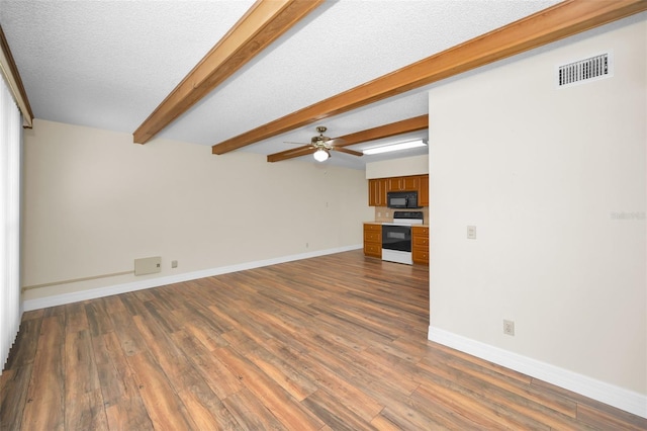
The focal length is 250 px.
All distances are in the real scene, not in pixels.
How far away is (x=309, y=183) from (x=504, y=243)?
519 centimetres

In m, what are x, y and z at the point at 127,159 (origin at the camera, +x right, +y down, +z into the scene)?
(-3.25, -0.93, 4.15)

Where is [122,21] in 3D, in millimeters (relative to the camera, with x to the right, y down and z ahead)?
(-1320, -1273, 1642)

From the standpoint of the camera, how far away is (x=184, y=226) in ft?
15.6

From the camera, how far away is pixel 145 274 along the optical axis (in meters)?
4.29

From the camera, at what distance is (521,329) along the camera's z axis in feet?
6.77

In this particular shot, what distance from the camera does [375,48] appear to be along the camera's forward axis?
6.24 feet

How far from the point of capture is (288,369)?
209 cm

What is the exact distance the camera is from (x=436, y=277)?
2543mm

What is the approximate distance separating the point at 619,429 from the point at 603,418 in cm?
8

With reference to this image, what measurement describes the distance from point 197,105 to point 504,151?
3.29 m

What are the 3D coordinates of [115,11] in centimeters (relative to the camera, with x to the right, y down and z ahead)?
(-130, -127, 156)

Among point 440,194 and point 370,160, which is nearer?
point 440,194

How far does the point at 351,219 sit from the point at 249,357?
597cm

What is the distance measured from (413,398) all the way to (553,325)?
1.23 metres

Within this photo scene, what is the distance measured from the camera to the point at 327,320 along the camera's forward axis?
3.02 meters

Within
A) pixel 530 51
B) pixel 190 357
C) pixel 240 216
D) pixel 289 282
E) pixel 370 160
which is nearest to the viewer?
pixel 530 51

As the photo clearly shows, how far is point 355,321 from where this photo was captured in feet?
9.78

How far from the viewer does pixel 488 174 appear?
221 cm

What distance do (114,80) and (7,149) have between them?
1043mm

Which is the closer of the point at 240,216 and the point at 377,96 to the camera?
the point at 377,96

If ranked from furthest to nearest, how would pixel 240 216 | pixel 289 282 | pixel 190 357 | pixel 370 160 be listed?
pixel 370 160 → pixel 240 216 → pixel 289 282 → pixel 190 357

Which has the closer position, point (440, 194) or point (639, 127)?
point (639, 127)
